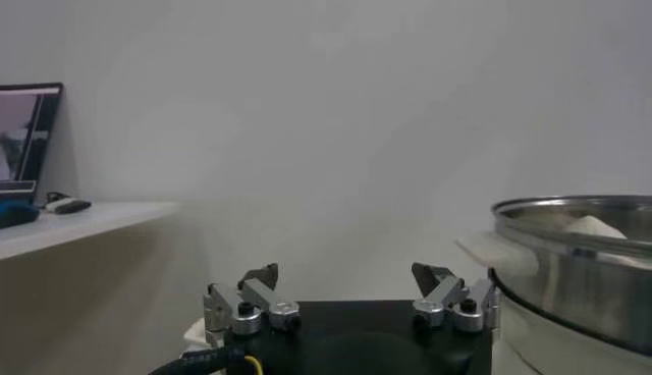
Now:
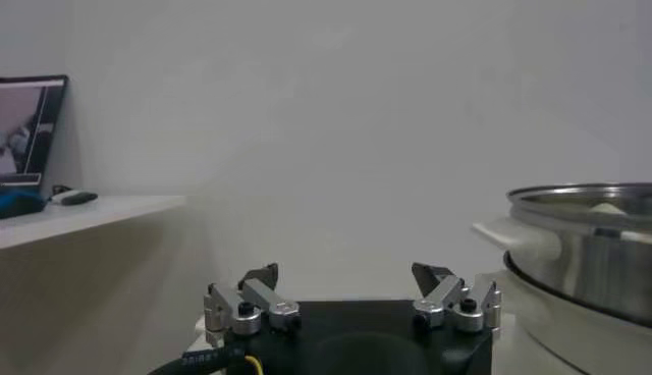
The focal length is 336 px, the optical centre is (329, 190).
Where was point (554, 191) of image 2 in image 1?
[539, 203]
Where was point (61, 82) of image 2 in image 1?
[56, 89]
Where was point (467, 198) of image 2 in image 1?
[458, 206]
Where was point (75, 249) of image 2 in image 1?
[71, 254]
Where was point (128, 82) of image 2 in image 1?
[123, 89]
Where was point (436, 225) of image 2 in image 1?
[428, 233]
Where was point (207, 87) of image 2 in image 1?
[201, 94]
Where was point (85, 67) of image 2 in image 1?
[80, 74]
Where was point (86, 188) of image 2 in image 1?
[80, 195]
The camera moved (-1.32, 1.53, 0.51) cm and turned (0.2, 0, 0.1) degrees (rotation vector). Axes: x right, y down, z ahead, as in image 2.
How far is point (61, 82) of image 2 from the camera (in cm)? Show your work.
In image 1: (56, 89)
Lens distortion: small
Corrected for the turn = (56, 89) rotated by (-0.2, 0, -0.1) degrees = (56, 91)
Parallax in y = 91 − 82 = 9 px, too small to triangulate
Estimated depth ≈ 64.8 cm
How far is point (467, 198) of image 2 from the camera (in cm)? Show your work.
In image 1: (458, 206)
Lens distortion: small
Corrected for the turn = (458, 206) rotated by (-0.2, 0, -0.1) degrees = (458, 207)
Parallax in x = 458 − 467 = -9 px, too small to triangulate
Estimated depth ≈ 59.9 cm
